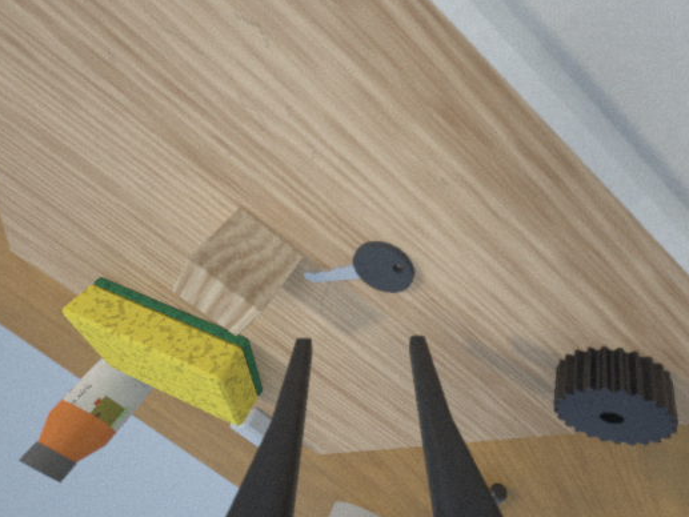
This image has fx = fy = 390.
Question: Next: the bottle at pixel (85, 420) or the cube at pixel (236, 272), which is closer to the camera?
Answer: The cube.

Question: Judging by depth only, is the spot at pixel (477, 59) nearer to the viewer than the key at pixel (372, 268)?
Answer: Yep.

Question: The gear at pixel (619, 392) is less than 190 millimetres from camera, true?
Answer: Yep.

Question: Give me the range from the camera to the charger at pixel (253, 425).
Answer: 299 millimetres.

